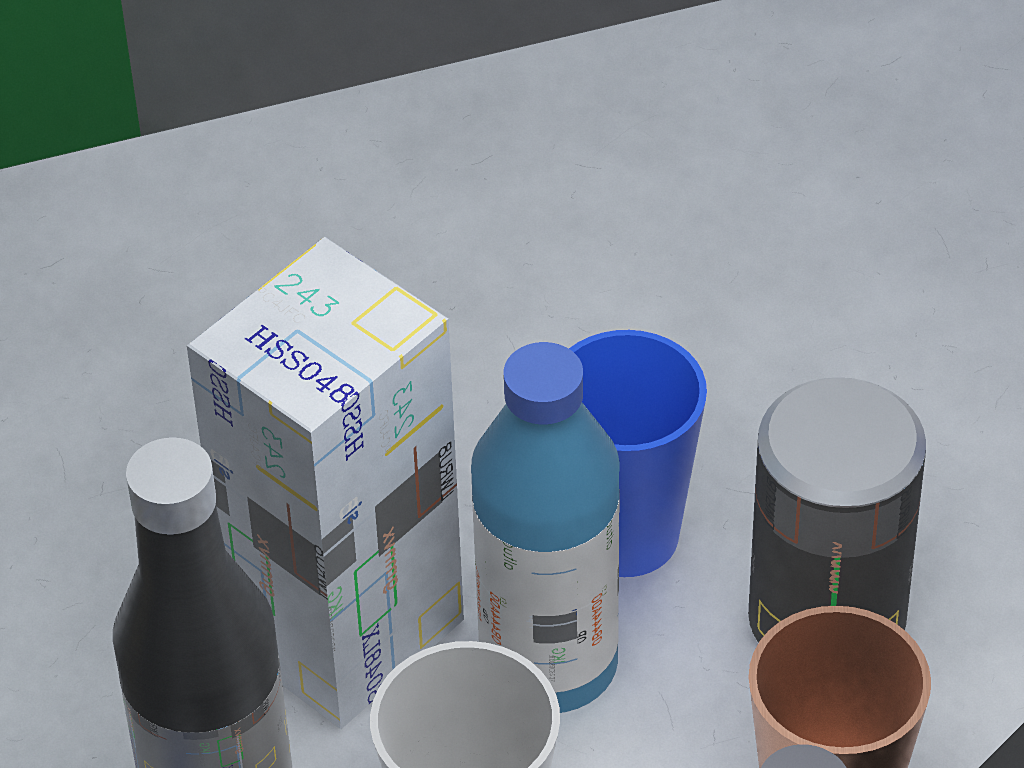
Between the box at (336, 470) and the bottle at (194, 628), the distance is 0.09 m.
Relative to the camera, the box at (336, 470) sits at a depth of 1.27 m.
As the crow flies, point (294, 497) to the cup at (642, 409) is 0.20 m.
For the bottle at (194, 628) versus the cup at (642, 409), the deeper object is the cup.
